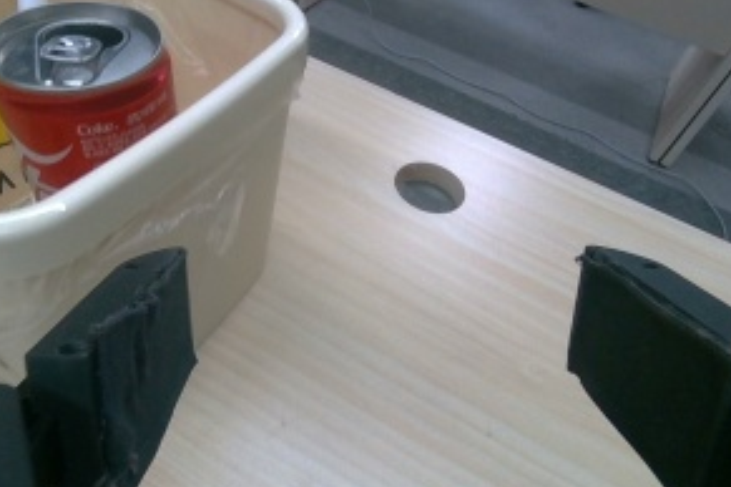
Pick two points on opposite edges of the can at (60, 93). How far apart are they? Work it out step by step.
True span ~ 5.4 cm
Opposite edges: (3, 118), (164, 49)
Span in the image = sqrt((164 - 3)**2 + (118 - 49)**2) = 175 px
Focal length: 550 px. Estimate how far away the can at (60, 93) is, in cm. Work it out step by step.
Depth = focal length * true span / span in the image = 550 * 5.4 / 175 = 17.0 cm
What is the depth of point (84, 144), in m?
0.17
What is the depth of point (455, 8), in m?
1.94
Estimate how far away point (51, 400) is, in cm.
6.4
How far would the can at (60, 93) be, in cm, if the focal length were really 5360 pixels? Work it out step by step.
Depth = focal length * true span / span in the image = 5360 * 5.4 / 175 = 165.4 cm
